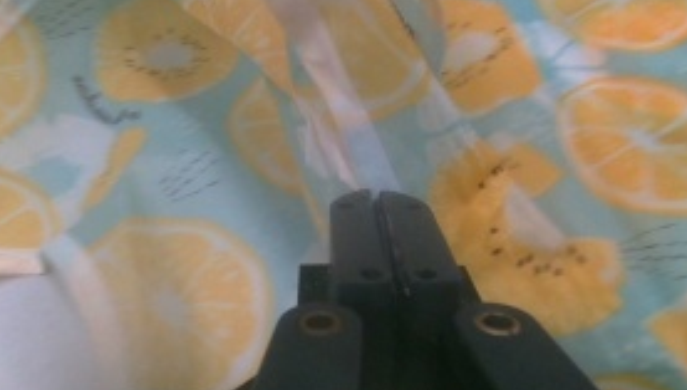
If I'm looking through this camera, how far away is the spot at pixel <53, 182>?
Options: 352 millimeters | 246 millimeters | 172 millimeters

172 millimeters

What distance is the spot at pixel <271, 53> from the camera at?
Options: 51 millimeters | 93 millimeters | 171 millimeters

171 millimeters

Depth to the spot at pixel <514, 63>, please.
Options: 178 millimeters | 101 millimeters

178 millimeters

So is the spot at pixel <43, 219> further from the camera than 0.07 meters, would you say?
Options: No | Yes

Yes

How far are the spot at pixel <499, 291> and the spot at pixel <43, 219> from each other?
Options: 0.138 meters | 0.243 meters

0.138 meters

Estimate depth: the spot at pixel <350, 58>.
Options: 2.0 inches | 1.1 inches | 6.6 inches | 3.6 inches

6.6 inches

